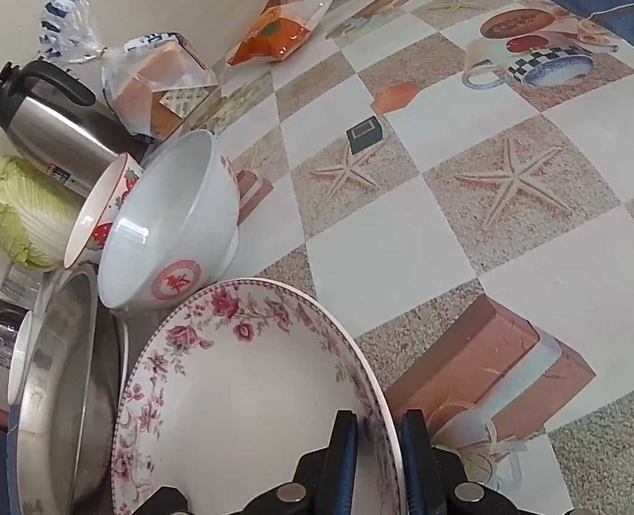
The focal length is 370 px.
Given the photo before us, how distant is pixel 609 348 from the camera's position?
8.9 cm

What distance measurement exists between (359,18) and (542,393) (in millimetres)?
345

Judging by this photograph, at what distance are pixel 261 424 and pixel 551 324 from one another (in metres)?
0.126

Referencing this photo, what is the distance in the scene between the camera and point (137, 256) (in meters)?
0.236

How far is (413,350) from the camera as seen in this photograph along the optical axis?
0.131 meters

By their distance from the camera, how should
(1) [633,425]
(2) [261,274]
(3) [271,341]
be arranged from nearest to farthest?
1. (1) [633,425]
2. (3) [271,341]
3. (2) [261,274]

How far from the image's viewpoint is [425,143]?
6.92 inches

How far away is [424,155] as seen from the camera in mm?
172

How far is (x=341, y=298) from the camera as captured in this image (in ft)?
0.530

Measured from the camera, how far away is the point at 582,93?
0.135 meters

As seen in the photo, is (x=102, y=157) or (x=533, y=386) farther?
(x=102, y=157)

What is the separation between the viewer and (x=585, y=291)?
0.334 feet

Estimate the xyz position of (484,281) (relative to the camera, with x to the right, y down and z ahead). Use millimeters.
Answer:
(61, 8, 126)

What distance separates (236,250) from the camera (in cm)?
22.5

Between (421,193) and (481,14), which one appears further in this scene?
(481,14)

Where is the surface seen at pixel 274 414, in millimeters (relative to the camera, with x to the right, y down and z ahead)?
(-20, 66, 150)

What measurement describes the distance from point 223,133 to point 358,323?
25.1 cm

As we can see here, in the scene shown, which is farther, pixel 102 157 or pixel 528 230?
pixel 102 157

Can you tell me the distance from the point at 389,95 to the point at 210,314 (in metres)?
0.162

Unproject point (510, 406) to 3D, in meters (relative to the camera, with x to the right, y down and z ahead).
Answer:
(0.062, 0.047, 0.101)

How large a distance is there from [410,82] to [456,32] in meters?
0.061

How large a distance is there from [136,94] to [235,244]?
289mm

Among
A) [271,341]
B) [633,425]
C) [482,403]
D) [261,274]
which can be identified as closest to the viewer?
[633,425]
